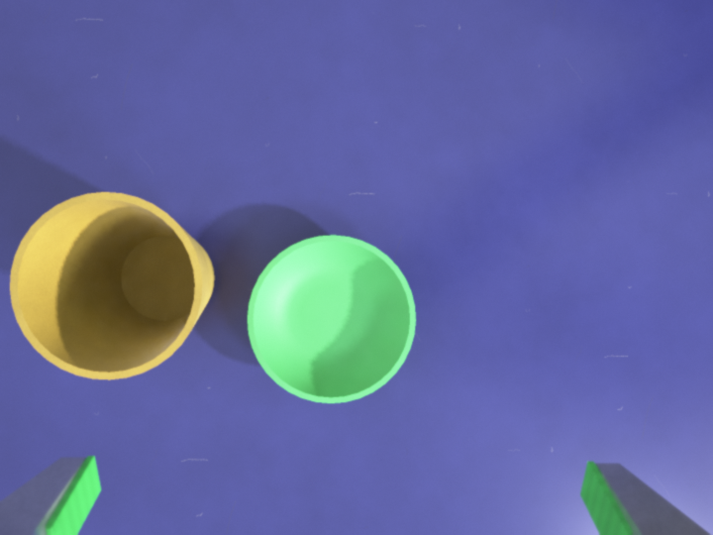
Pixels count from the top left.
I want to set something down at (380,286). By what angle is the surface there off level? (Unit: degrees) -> 41 degrees
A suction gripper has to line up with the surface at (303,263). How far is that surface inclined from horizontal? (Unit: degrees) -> 44 degrees
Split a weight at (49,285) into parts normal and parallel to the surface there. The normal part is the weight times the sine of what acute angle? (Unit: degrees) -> 7 degrees
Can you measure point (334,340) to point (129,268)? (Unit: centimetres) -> 12.0 cm
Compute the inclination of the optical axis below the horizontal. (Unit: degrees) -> 86 degrees
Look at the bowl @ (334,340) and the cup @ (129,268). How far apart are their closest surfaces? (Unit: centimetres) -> 2.1 cm
